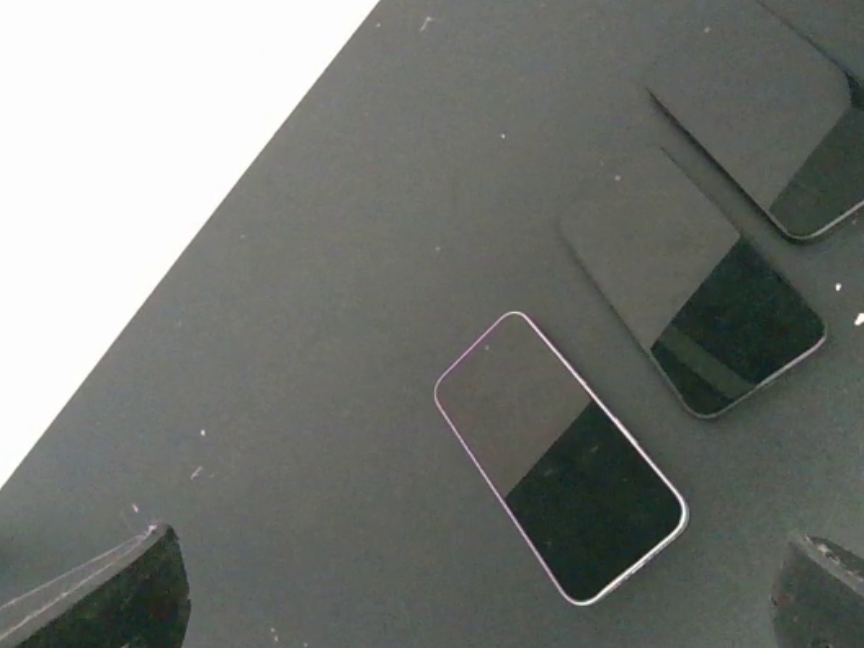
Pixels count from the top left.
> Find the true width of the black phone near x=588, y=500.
About 7.3 cm
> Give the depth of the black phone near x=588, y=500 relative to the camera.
About 30.4 cm
